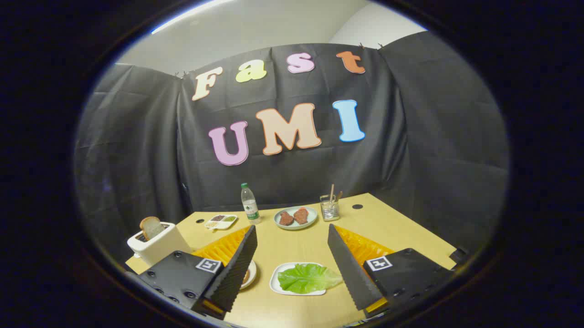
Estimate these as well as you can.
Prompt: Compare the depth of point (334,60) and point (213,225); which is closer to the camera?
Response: point (213,225)

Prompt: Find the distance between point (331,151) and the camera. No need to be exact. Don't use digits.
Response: ninety-four centimetres

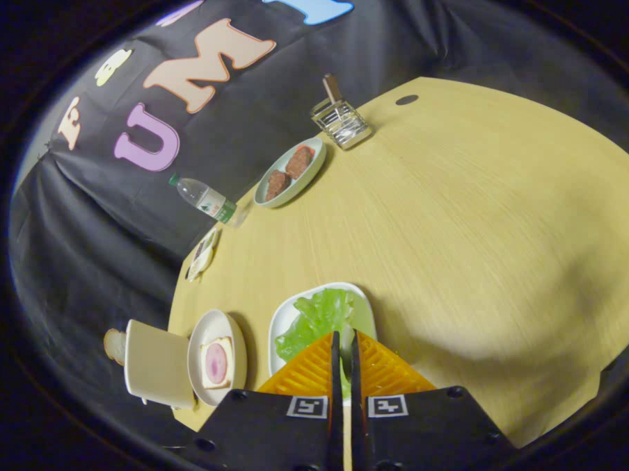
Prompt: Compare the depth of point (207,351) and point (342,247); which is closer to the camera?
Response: point (342,247)

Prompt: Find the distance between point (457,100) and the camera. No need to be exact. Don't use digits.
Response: twenty-nine centimetres

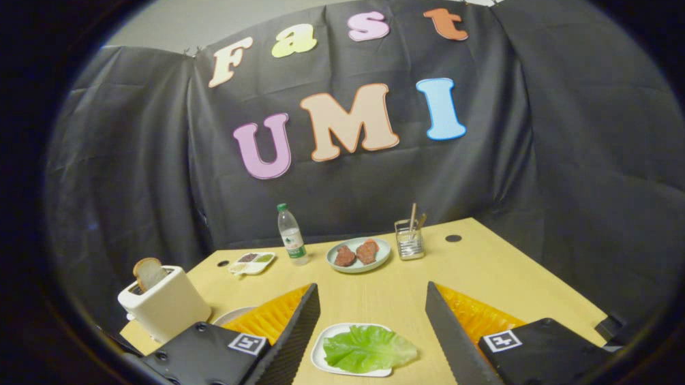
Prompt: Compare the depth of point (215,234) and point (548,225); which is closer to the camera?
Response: point (548,225)

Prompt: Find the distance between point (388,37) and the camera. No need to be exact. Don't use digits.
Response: eighty-two centimetres

